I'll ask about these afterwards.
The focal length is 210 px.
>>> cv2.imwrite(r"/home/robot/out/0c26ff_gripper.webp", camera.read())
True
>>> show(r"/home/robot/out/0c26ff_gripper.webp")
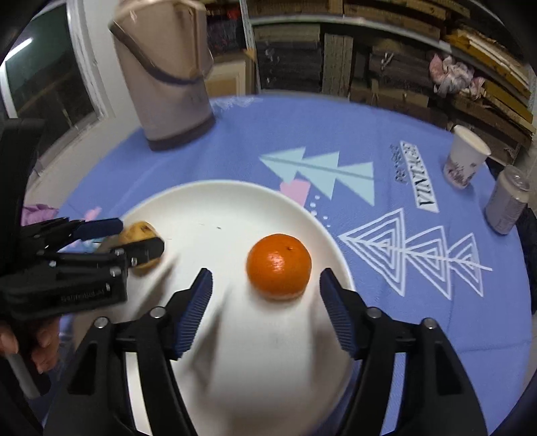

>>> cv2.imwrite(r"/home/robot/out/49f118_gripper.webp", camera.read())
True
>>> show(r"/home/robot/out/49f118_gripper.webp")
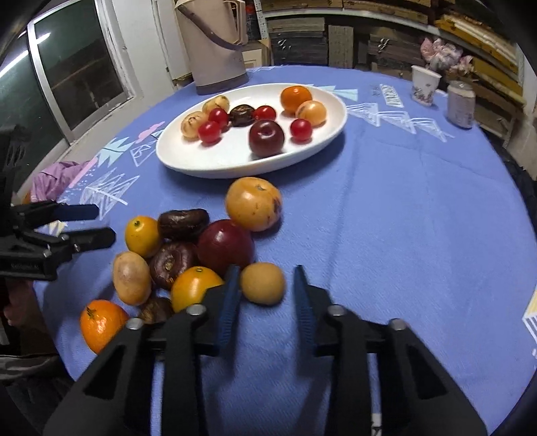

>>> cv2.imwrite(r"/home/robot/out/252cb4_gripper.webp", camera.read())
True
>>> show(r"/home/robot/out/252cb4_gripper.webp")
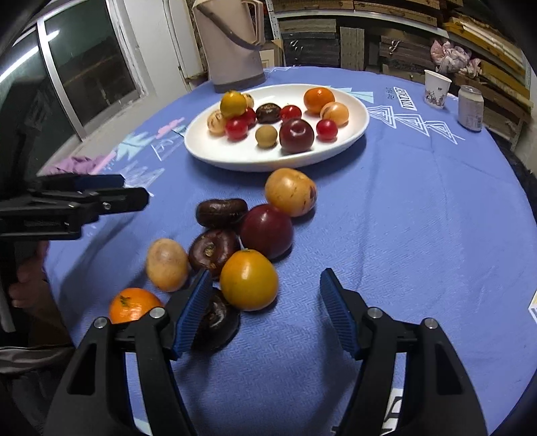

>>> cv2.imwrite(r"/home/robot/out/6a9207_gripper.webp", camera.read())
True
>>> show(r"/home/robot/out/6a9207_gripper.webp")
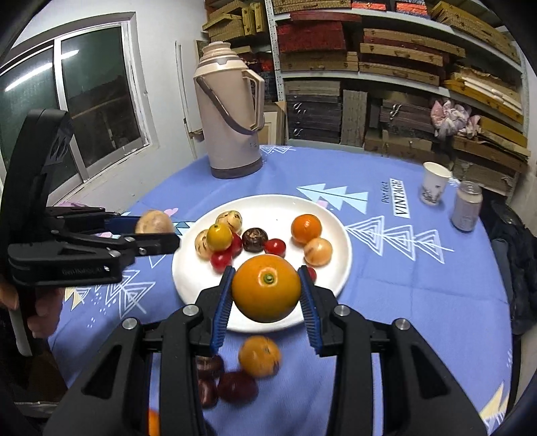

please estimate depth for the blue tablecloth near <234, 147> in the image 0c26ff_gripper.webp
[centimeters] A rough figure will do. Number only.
32
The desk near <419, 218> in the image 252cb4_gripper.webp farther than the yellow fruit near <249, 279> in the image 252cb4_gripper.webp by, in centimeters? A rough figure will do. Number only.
4
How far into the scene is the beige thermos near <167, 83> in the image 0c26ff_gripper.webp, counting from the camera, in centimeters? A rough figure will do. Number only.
26
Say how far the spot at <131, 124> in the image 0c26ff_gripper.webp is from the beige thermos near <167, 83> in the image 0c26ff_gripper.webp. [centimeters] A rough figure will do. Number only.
118
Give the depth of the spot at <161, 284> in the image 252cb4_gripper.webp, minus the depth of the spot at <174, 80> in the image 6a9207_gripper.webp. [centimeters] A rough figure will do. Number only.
-105
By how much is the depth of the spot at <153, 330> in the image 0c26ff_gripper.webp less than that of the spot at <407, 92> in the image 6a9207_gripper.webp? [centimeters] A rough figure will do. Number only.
82
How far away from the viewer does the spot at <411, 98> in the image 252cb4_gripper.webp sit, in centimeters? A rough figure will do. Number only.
33
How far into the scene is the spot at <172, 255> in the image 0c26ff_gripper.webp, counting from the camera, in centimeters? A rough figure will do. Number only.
19
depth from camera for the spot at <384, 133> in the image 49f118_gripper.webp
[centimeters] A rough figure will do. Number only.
24
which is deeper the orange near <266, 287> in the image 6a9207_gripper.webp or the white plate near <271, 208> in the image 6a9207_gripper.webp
white plate
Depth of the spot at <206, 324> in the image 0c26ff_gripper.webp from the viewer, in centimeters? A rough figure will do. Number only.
15
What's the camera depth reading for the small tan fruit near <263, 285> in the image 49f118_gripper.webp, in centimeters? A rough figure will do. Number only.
12
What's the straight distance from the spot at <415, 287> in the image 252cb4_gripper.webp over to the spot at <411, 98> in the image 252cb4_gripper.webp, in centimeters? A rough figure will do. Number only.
47
